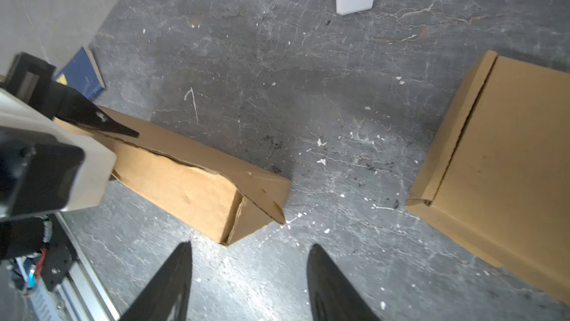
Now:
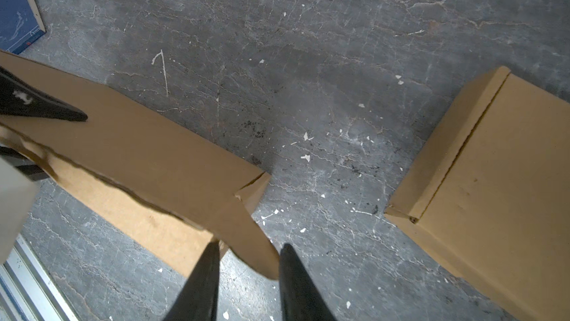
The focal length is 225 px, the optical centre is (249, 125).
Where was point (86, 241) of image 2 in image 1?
[135, 257]
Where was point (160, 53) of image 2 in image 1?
[191, 90]
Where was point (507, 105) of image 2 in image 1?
[501, 84]
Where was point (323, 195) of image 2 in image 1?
[343, 195]
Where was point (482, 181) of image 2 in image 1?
[491, 158]
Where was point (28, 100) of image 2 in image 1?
[104, 119]
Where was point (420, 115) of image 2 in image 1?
[426, 108]
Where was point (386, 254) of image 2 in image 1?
[414, 249]
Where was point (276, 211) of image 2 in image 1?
[300, 214]
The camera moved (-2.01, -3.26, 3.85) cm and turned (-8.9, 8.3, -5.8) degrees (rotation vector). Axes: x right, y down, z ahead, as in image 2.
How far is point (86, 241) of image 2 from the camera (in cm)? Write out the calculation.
Match in image 1: (135, 257)
Lens distortion: small, but non-square pixels can throw off triangulation
Depth ≈ 31.9 cm
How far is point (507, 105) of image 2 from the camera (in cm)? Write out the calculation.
Match in image 1: (501, 84)
Lens distortion: small
Corrected for the turn = (501, 84) rotated by (8.9, -8.3, 5.8) degrees = (447, 77)
Disparity in x = 447 - 507 = -60 px
Pixels from centre = 447 - 249 = 198 px
Depth = (focal length * move right - pixels from centre * move ahead) / disparity = (225 * (-2.01) - 198 * 3.85) / (-60) = (-452.25 - 762.3) / (-60) = -1214.55 / (-60) = 20.2 cm
